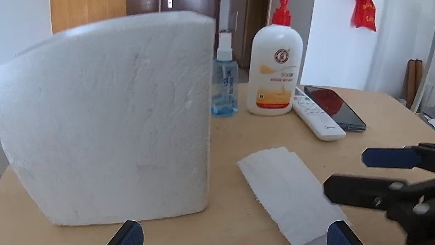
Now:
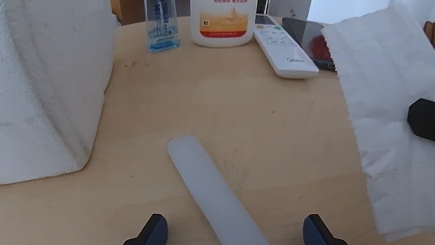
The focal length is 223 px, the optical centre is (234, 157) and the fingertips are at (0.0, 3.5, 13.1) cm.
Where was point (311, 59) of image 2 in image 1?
[338, 125]
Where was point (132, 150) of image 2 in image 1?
[240, 195]
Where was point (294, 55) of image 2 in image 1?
[328, 123]
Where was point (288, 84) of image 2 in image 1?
[326, 144]
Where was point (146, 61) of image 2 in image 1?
[216, 125]
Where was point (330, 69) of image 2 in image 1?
[350, 130]
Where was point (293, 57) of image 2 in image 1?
[328, 125]
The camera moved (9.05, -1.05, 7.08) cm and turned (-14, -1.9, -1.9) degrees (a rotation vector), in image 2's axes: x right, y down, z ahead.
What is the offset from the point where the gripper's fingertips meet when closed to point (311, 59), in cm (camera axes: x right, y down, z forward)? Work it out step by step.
In image 1: (338, 125)
Lens distortion: too large to triangulate
Estimated depth ≈ 23.4 cm
Right of the camera ≈ 9.2 cm
Down from the camera ≈ -11.6 cm
From the fingertips = (right, down, depth) - fingertips = (9.2, -11.6, 23.4) - (0.0, 3.5, 13.1) = (9.2, -15.1, 10.3) cm
Between the fingers? no
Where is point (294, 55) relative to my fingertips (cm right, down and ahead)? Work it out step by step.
In image 1: (328, 123)
Lens distortion: too large to triangulate
Estimated depth ≈ 22.1 cm
Right of the camera ≈ 6.7 cm
Down from the camera ≈ -11.4 cm
From the fingertips = (right, down, depth) - fingertips = (6.7, -11.4, 22.1) - (0.0, 3.5, 13.1) = (6.7, -14.9, 9.0) cm
Between the fingers? no
